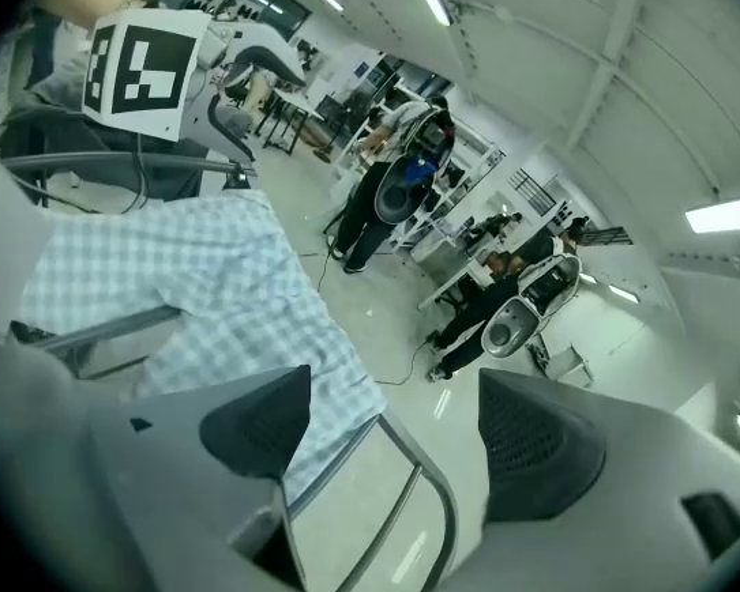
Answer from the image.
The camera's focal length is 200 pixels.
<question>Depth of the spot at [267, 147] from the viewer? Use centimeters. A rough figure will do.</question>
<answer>248 cm.</answer>
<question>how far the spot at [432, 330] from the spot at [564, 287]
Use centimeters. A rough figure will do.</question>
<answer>138 cm.</answer>
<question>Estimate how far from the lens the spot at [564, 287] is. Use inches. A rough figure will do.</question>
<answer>42 in.</answer>
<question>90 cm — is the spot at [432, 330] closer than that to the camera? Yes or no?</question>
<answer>No.</answer>
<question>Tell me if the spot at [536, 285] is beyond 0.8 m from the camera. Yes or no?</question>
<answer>Yes.</answer>
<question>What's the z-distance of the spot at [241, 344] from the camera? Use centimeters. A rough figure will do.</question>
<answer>20 cm.</answer>
